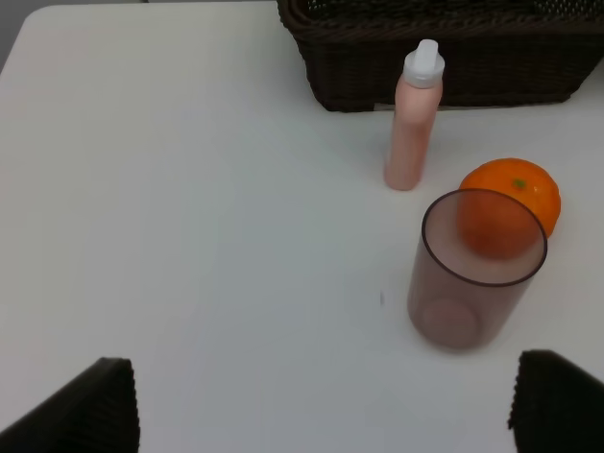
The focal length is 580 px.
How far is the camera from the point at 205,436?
0.370 metres

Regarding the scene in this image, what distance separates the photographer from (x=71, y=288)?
432 mm

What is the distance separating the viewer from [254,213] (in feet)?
1.551

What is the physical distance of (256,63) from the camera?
0.579m

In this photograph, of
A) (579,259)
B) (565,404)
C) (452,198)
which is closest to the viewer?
(565,404)

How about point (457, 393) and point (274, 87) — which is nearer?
point (457, 393)

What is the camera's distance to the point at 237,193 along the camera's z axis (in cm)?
48.4

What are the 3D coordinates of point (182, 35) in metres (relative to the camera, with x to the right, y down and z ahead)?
(-0.122, -0.196, 0.603)

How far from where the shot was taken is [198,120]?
0.533 meters

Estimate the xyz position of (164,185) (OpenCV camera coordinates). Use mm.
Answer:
(-115, -34, 489)

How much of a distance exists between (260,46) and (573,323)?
386 millimetres

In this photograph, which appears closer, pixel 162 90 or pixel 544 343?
pixel 544 343

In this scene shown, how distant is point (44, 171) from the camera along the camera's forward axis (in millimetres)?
497

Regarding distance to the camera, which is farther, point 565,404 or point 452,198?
point 452,198

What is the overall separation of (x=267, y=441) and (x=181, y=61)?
377 mm

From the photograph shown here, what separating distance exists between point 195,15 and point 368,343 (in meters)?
0.405

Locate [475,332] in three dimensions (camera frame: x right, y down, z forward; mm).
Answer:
(108, 66, 365)

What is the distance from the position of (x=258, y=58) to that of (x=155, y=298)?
27.8 cm

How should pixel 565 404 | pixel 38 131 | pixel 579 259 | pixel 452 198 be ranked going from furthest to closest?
pixel 38 131
pixel 579 259
pixel 452 198
pixel 565 404

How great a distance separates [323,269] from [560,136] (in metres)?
0.254

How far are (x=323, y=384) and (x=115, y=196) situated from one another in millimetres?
231

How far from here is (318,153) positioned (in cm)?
51.1

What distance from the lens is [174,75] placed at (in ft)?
1.863
